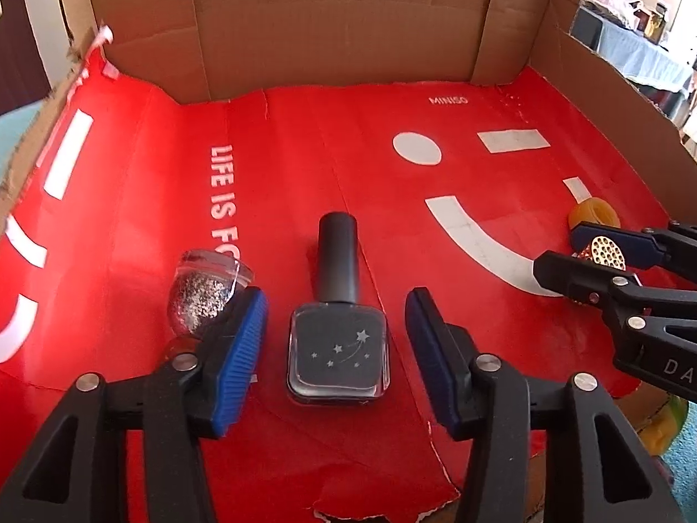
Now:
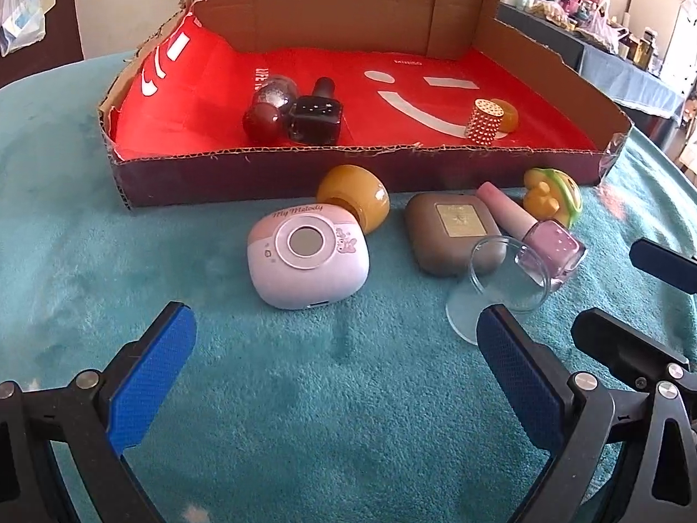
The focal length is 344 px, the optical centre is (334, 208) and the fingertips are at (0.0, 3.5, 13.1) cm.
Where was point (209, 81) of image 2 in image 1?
[133, 206]
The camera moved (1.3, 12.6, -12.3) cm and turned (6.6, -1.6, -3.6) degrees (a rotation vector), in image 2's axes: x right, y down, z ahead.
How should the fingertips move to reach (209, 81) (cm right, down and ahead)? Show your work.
Same point in image 1: (133, 206)
Lens distortion: too large to triangulate
Estimated depth ≈ 26.8 cm
Right of the camera ≈ -10.7 cm
Down from the camera ≈ -11.0 cm
Offset = (right, down, depth) - fingertips = (-10.7, -11.0, 26.8) - (0.0, 3.5, 13.1) = (-10.7, -14.5, 13.7) cm
Between the fingers? no
